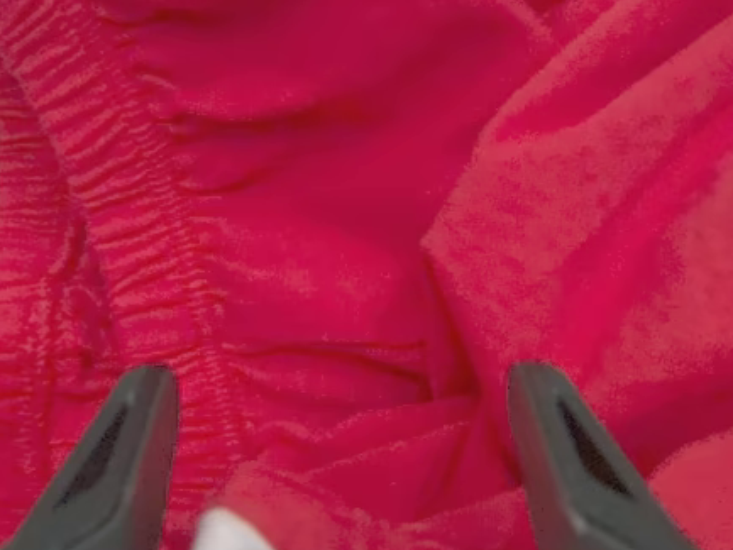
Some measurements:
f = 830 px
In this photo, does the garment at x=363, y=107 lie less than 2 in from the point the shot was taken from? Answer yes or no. No
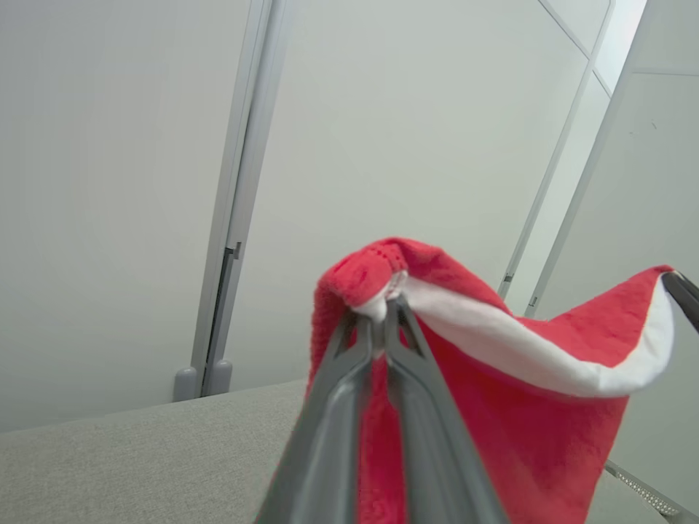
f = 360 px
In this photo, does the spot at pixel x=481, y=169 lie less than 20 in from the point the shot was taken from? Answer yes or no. No
